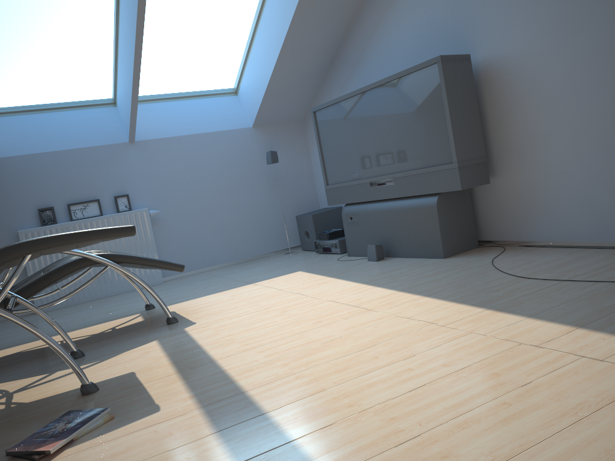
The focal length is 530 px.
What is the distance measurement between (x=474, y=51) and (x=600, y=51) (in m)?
0.99

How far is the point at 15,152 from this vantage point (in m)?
5.05

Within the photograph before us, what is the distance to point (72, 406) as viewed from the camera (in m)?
2.22

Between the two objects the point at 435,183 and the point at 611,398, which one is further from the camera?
the point at 435,183

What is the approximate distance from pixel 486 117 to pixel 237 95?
3.28 metres

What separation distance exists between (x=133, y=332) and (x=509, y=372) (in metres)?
2.46

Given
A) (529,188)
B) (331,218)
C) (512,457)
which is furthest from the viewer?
(331,218)

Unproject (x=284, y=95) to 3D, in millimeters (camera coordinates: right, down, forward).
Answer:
(-246, -1480, 5822)

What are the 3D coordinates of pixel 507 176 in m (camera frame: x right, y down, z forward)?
(1.47, -0.39, 3.91)

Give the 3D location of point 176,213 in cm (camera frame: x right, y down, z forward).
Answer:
(-140, -18, 572)

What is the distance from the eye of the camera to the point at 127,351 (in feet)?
9.73

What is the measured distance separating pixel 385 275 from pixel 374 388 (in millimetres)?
1991

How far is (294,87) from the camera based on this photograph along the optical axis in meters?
5.77

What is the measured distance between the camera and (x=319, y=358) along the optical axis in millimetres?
2248

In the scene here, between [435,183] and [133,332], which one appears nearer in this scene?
[133,332]

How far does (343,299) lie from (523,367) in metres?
1.57

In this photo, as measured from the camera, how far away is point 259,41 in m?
5.52

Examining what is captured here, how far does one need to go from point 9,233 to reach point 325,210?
313 centimetres

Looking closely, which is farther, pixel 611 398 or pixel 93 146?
pixel 93 146

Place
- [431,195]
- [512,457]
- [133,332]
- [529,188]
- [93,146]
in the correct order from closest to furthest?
1. [512,457]
2. [133,332]
3. [529,188]
4. [431,195]
5. [93,146]

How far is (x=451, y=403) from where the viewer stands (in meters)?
1.60

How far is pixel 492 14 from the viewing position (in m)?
3.74

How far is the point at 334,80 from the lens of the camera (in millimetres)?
5677
